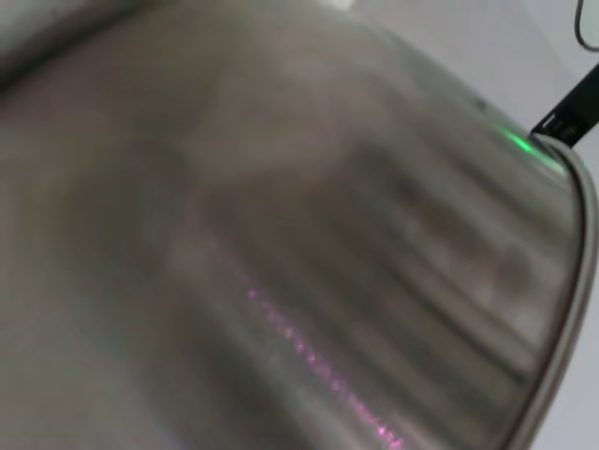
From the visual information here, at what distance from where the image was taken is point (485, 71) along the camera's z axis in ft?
1.144

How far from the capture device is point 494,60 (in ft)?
1.136

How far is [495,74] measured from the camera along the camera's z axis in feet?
1.142

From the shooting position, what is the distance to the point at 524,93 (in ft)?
1.135

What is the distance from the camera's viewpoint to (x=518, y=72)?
344 millimetres

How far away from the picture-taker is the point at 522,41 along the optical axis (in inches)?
13.34

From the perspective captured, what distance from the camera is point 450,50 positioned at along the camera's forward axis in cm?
35.1

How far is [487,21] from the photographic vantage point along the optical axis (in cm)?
34.4

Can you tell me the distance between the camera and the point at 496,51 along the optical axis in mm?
345
